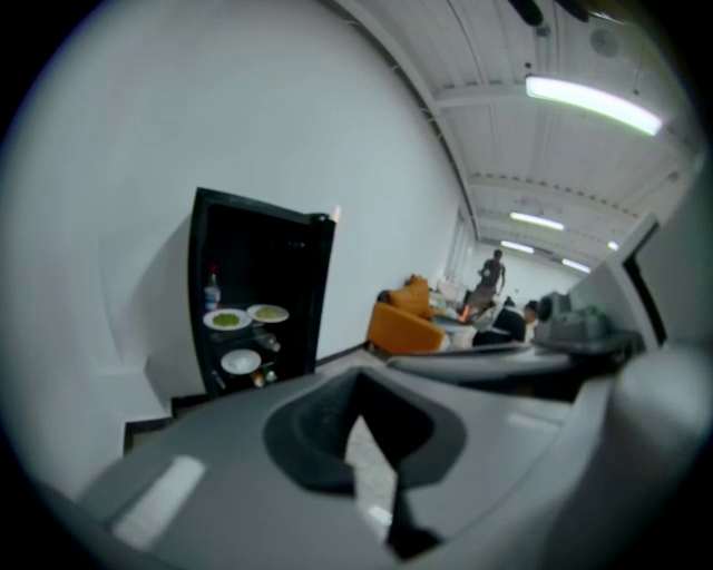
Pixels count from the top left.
Comparing the fridge seen at (300, 291) and pixel (357, 200), the smaller distance from the camera belongs to the fridge seen at (300, 291).
The additional distance from the camera to pixel (372, 160), beyond pixel (300, 217), is 0.575 m.
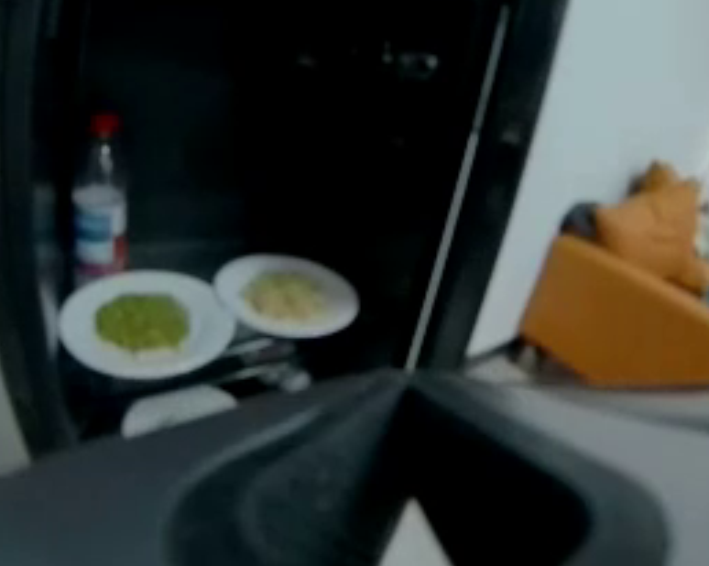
Comparing pixel (408, 70) and pixel (169, 226), the smaller distance from the camera belongs to pixel (408, 70).
The additional distance from the camera to pixel (575, 259), beyond the green plate seen at (149, 325), is 0.838 m.
